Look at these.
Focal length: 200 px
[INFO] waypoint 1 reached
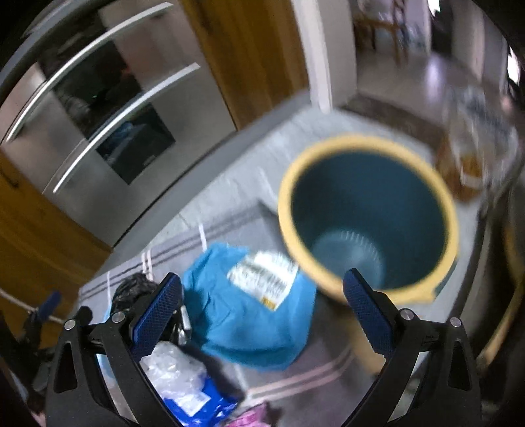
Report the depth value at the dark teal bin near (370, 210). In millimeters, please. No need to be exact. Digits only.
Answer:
385
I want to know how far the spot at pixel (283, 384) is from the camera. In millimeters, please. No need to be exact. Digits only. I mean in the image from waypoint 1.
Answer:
173
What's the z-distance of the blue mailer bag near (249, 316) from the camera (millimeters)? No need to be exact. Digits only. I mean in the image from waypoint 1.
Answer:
207
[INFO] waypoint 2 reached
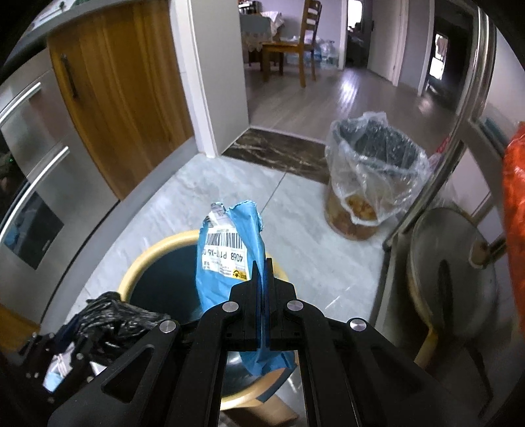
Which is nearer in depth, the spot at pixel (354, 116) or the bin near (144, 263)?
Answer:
bin near (144, 263)
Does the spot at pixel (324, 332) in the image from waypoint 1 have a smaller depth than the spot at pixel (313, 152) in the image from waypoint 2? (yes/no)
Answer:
yes
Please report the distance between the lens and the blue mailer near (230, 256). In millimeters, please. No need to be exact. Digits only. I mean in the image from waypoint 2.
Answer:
162
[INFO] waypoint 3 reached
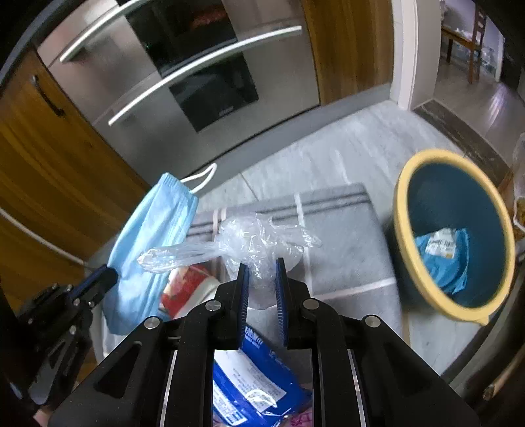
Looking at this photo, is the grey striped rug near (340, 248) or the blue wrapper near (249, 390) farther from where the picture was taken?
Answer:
grey striped rug
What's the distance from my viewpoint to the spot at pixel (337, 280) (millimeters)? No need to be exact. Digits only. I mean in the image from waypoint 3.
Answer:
222
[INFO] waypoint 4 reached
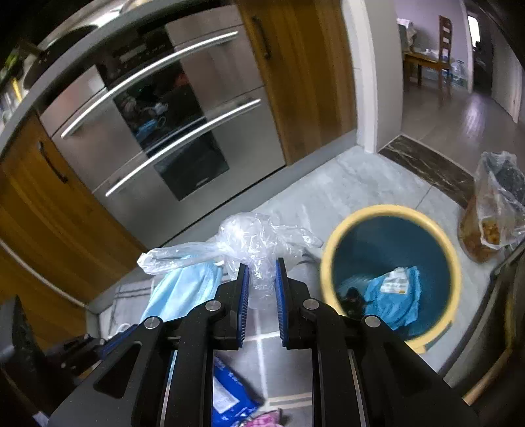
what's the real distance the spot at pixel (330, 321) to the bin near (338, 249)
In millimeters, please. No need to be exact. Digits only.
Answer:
275
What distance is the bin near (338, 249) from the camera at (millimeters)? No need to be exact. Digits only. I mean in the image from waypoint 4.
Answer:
320
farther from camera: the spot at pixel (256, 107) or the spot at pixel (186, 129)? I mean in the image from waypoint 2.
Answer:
spot at pixel (256, 107)
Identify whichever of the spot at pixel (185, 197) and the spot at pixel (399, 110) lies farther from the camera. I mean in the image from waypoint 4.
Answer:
spot at pixel (399, 110)
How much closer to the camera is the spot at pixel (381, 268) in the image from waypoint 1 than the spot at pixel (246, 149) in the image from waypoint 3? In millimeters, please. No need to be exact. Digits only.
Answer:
200
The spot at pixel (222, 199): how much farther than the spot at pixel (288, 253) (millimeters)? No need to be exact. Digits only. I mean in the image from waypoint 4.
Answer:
568
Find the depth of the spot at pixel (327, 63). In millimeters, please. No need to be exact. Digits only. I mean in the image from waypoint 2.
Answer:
2054
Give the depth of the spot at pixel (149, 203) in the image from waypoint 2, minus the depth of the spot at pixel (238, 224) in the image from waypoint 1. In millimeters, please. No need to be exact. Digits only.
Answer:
405
